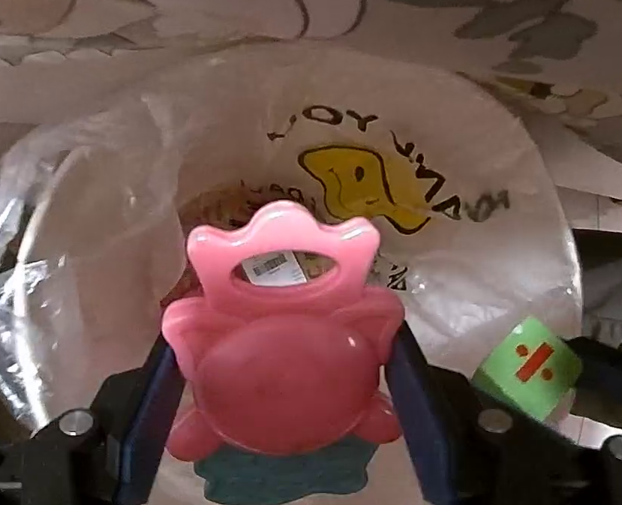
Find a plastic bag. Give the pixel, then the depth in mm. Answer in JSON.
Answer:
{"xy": [501, 211], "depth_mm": 222}

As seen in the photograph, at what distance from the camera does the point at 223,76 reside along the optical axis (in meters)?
0.158

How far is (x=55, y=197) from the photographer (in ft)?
0.449

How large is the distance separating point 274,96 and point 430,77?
70mm

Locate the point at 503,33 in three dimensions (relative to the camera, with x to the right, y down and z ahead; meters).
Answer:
(0.033, -0.036, 0.067)

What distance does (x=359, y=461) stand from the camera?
5.09 inches

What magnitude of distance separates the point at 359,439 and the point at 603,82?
111mm

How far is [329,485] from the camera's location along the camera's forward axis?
0.431 feet

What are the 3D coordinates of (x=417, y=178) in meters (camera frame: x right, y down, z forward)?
(0.060, -0.041, 0.253)

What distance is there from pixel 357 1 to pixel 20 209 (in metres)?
0.120

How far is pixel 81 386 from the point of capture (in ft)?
0.523

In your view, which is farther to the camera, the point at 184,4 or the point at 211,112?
the point at 211,112

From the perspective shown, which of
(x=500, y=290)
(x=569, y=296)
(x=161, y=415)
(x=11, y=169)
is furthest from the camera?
(x=500, y=290)

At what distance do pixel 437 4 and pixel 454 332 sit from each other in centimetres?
24.2

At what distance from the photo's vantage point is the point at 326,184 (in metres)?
0.331

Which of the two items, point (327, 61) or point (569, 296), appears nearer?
point (327, 61)

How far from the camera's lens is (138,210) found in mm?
185

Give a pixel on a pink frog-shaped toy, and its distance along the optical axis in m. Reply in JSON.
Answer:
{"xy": [283, 354], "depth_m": 0.103}

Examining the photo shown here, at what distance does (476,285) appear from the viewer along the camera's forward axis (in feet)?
0.842
